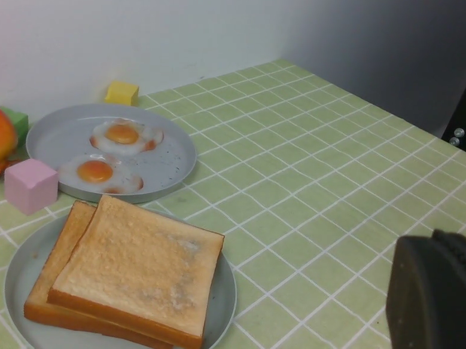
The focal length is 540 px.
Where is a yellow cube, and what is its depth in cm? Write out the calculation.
Location: (122, 91)
Edge pixels: (107, 91), (137, 95)
Apparent size = sqrt((137 - 107)^2 + (95 - 91)^2) = 30 px
True size: about 4.1 cm
Distance from the camera = focal length * true size / apparent size = 540 * 4.1 / 30 = 73.8 cm
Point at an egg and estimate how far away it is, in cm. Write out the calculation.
Location: (122, 137)
Edge pixels: (93, 129), (156, 146)
Apparent size = sqrt((156 - 93)^2 + (146 - 129)^2) = 65 px
True size: about 8.4 cm
Distance from the camera = focal length * true size / apparent size = 540 * 8.4 / 65 = 69.8 cm
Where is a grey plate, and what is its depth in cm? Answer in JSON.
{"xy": [21, 276], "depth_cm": 46.5}
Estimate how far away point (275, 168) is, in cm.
73.3
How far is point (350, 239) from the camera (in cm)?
62.5
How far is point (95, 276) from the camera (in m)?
0.42
